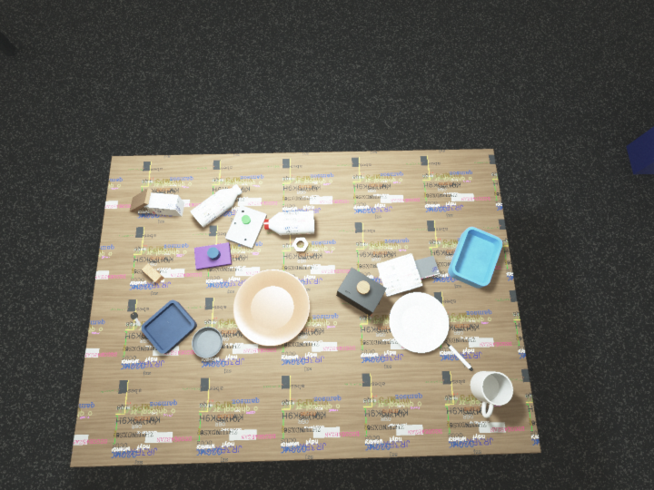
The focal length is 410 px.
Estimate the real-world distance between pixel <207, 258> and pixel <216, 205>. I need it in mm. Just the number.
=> 152
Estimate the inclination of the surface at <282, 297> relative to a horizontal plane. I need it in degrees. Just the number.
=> 0
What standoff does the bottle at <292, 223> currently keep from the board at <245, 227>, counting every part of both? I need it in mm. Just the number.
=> 8
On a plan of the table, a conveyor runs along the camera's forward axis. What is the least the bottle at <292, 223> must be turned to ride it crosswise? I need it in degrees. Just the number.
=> 3
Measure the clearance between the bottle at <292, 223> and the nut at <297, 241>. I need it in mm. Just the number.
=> 10
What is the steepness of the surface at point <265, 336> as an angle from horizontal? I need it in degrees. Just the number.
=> 22
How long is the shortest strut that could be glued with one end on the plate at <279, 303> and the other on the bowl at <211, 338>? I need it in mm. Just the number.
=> 48
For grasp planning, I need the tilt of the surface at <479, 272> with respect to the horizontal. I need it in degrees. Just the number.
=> 0
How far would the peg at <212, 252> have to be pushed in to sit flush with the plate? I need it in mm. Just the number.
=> 25
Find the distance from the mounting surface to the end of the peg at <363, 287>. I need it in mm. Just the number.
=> 17
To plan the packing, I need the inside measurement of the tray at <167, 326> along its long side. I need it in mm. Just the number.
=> 100
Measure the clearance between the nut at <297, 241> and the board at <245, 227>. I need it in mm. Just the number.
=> 106
